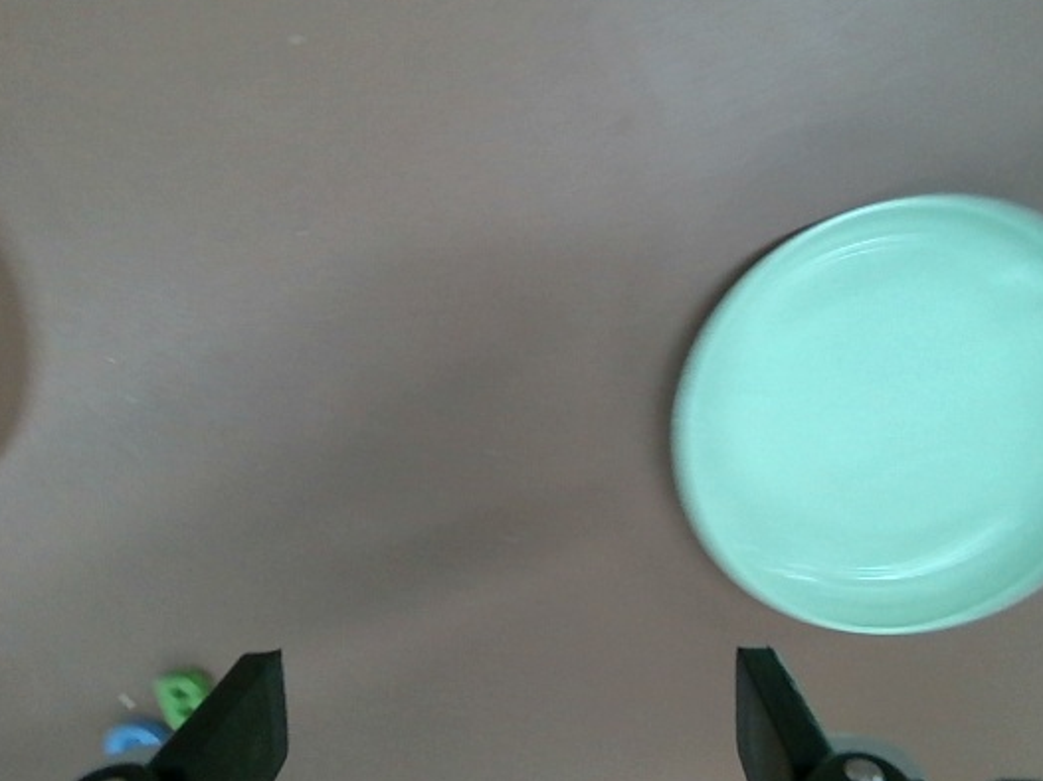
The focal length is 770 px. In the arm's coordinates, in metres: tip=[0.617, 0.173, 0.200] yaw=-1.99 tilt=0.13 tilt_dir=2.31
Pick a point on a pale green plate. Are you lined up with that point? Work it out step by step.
Pale green plate: pixel (911, 414)
Going straight down, the gripper lands at: (555, 411)
Gap right in the picture ≈ 0.164 m
Gap up in the picture ≈ -0.001 m
Picture right, in the arm's axes = (cos(yaw), sin(yaw)) = (cos(-1.99), sin(-1.99)) = (-0.407, -0.913)
Picture up, in the arm's axes = (-sin(yaw), cos(yaw)) = (0.913, -0.407)
Move = gap right × picture right + gap up × picture up = 0.164 × (-0.407, -0.913) + (-0.001) × (0.913, -0.407) = (-0.068, -0.149) m
New position = tip + move = (0.617, 0.173) + (-0.068, -0.149) = (0.549, 0.024) m
Distance to move = √((-0.068)² + (-0.149)²) = 0.164 m
Lined up (within 0.02 m)? 0.164 ≥ 0.02, so no
